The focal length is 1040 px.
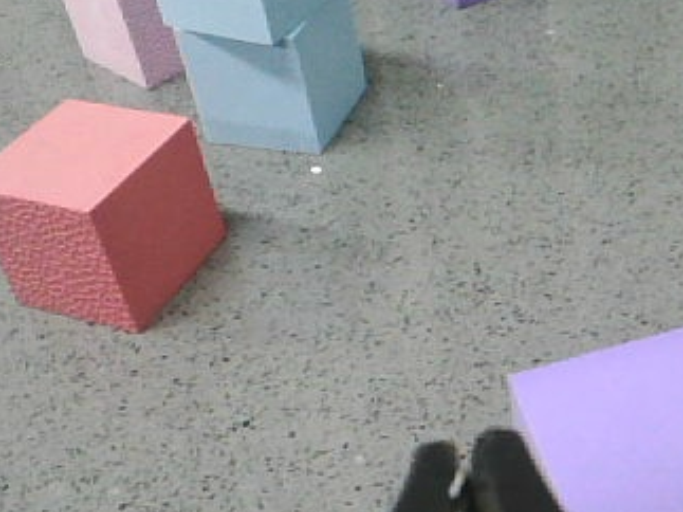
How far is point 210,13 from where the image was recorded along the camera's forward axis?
1.491ft

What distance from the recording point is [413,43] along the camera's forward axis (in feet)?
1.820

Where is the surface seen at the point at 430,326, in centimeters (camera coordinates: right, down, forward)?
(3.3, 2.7, 38.8)

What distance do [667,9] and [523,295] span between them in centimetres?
23.3

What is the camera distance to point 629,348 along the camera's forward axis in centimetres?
28.0

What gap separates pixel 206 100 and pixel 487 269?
0.167 metres

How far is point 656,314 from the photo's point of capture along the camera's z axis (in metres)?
0.372

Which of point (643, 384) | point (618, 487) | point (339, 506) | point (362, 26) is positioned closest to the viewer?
point (618, 487)

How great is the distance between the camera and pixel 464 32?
55.6cm

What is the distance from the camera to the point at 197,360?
1.301 feet

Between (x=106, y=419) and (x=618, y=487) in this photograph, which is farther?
(x=106, y=419)

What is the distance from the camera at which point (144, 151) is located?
40.2 centimetres

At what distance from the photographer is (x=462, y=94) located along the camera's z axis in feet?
1.674

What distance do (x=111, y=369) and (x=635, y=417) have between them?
0.695 ft

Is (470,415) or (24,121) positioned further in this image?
(24,121)

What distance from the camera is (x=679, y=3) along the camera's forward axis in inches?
21.43

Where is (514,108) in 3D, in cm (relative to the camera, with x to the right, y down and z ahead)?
(8.3, -7.0, 49.1)

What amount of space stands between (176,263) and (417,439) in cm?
13.2

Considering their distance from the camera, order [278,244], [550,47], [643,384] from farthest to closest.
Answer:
[550,47], [278,244], [643,384]

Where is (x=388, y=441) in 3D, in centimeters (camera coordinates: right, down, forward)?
(1.6, 6.2, 35.1)

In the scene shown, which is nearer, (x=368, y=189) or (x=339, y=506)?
(x=339, y=506)

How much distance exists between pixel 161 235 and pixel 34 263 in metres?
0.048

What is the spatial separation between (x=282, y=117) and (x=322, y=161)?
27 millimetres
